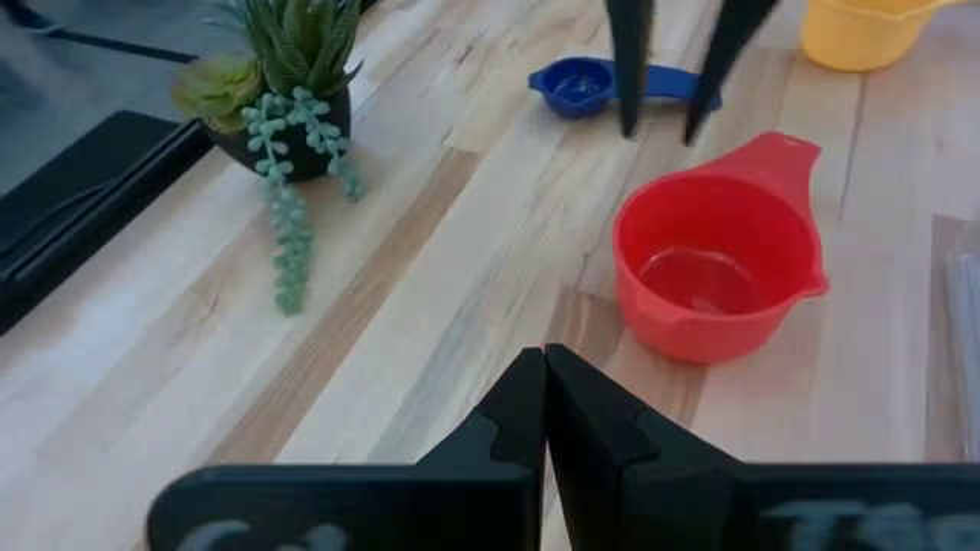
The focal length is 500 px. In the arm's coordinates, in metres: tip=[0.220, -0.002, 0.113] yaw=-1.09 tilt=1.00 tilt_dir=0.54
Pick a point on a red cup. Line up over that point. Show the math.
Red cup: at (715, 238)
Where the gripper would land: (551, 506)
Offset right in the image ≈ 0.095 m
Offset up in the image ≈ 0.124 m
Image right, in the arm's axes = (cos(yaw), sin(yaw)) = (cos(-1.09), sin(-1.09)) = (0.462, -0.887)
Image up, in the arm's axes = (-sin(yaw), cos(yaw)) = (0.887, 0.462)
Move = offset right × image right + offset up × image up = 0.095 × (0.462, -0.887) + 0.124 × (0.887, 0.462) = (0.154, -0.027) m
Target = tip + move = (0.220, -0.002) + (0.154, -0.027) = (0.374, -0.029) m
Length of the move = √(0.154² + (-0.027)²) = 0.156 m
Lined up to begin with (within 0.02 m)? 0.156 ≥ 0.02, so no
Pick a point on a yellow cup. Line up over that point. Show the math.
Yellow cup: at (859, 31)
Where the gripper would land: (551, 506)
Offset right in the image ≈ 0.221 m
Offset up in the image ≈ 0.273 m
Image right, in the arm's axes = (cos(yaw), sin(yaw)) = (cos(-1.09), sin(-1.09)) = (0.462, -0.887)
Image up, in the arm's axes = (-sin(yaw), cos(yaw)) = (0.887, 0.462)
Move = offset right × image right + offset up × image up = 0.221 × (0.462, -0.887) + 0.273 × (0.887, 0.462) = (0.344, -0.070) m
Target = tip + move = (0.220, -0.002) + (0.344, -0.070) = (0.564, -0.072) m
Length of the move = √(0.344² + (-0.070)²) = 0.351 m
Lined up to begin with (within 0.02 m)? 0.351 ≥ 0.02, so no
